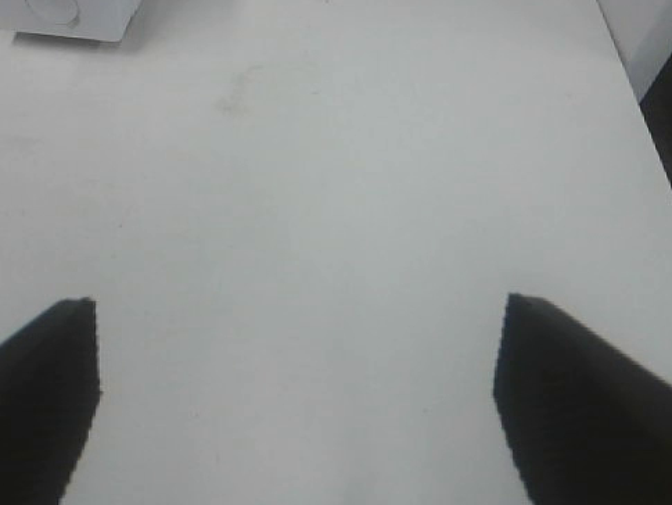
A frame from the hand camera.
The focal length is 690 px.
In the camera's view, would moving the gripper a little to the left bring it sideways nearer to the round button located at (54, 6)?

yes

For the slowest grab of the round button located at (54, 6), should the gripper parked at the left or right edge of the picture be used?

right

